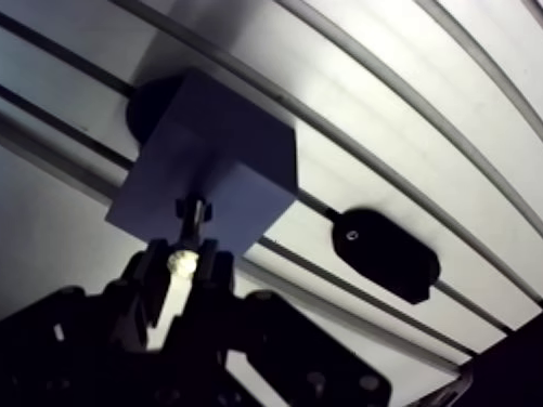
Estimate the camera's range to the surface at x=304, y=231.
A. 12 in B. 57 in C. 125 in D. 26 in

A

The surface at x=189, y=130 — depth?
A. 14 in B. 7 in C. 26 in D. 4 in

B

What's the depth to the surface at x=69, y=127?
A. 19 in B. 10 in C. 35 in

B

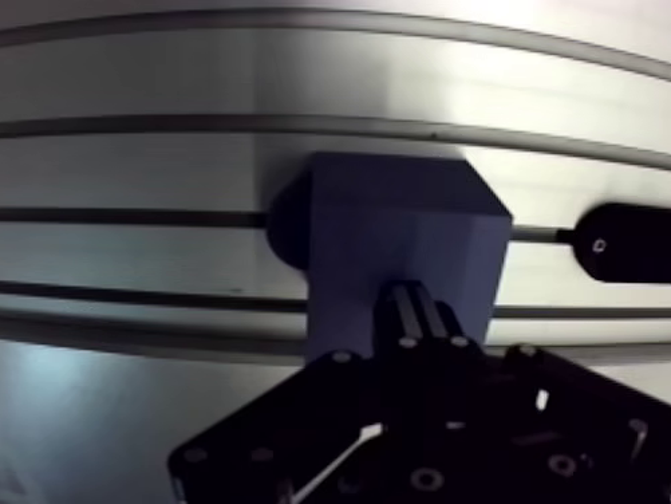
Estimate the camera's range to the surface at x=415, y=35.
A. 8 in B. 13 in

A

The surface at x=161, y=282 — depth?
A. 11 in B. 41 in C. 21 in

A

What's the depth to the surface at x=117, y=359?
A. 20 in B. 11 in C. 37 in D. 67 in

B

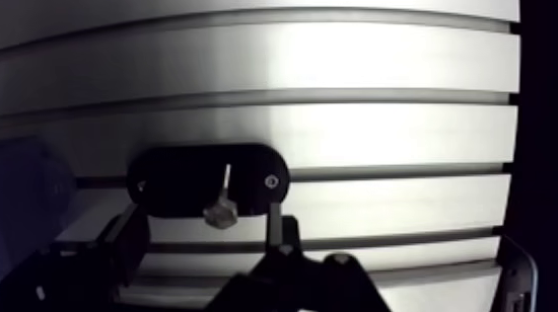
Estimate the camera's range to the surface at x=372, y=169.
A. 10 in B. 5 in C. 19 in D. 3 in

A

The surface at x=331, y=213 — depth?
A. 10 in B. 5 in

A

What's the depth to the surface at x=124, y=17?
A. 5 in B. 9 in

B

